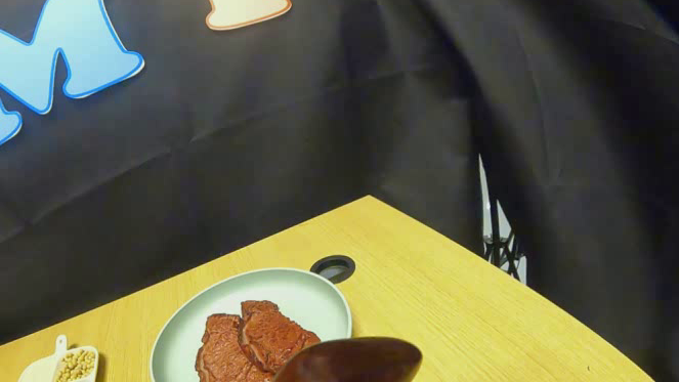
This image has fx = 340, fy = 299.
For this image, determine the depth of the wooden table at (x=508, y=366). [meters]
Answer:
0.204 m from the camera.
How far into the scene is the surface at (x=110, y=164), counting from the camera? [meters]
Answer:
It's about 0.437 m away.
Estimate depth: the pale green plate at (x=180, y=340). [meters]
Answer:
That's 0.267 m.
For my depth test, please say which of the surface at (x=265, y=8) and the surface at (x=384, y=57) is the farther object.
Answer:
The surface at (x=384, y=57).
